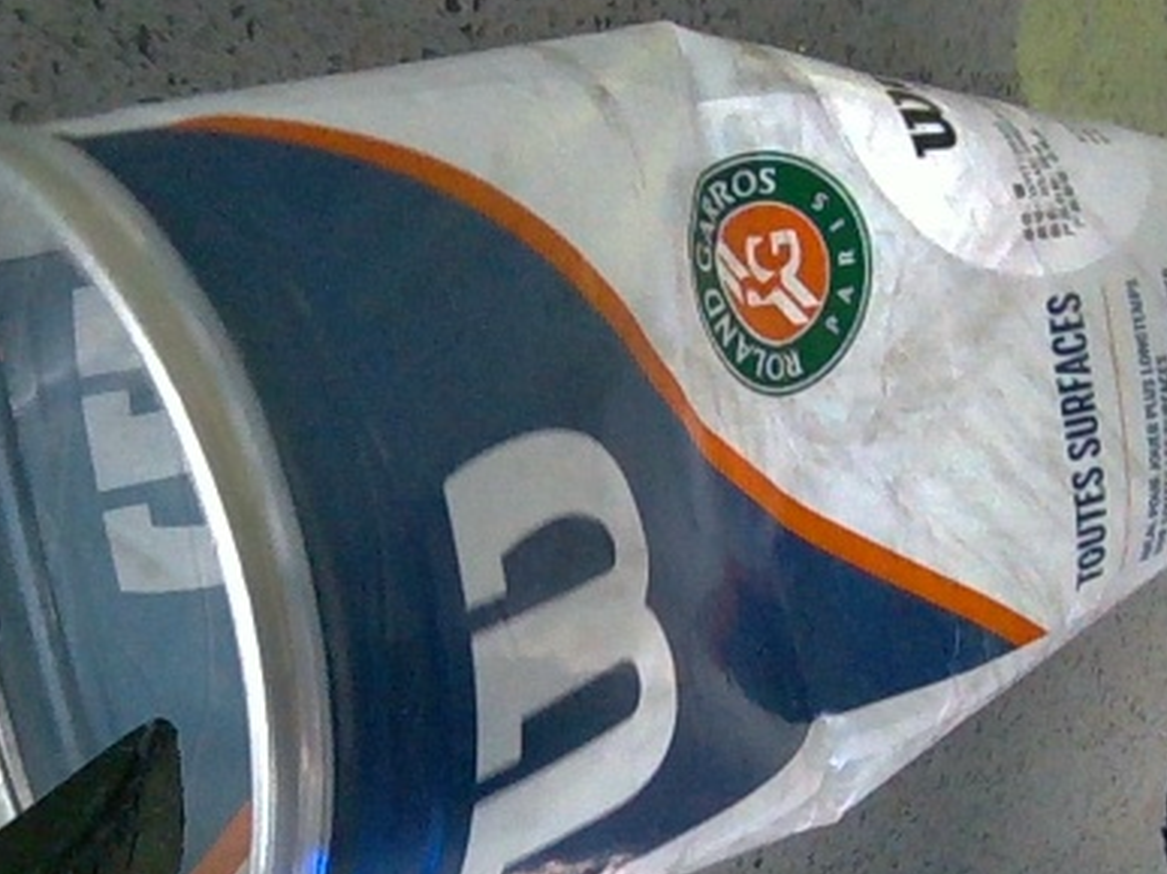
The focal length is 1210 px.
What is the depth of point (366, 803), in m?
0.089
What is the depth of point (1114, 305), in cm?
16.0
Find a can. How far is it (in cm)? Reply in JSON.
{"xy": [565, 447], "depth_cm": 10.3}
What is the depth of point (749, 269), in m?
0.124
